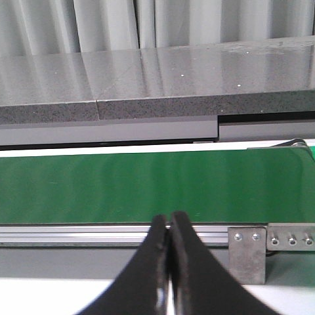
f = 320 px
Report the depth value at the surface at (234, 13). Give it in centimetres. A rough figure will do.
roughly 113 cm
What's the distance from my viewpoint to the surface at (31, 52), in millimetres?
roughly 1265 mm
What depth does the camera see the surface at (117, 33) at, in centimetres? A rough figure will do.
roughly 118 cm
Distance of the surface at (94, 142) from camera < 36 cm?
nope
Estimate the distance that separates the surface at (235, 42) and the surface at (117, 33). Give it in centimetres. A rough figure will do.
roughly 43 cm
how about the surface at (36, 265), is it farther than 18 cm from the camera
yep
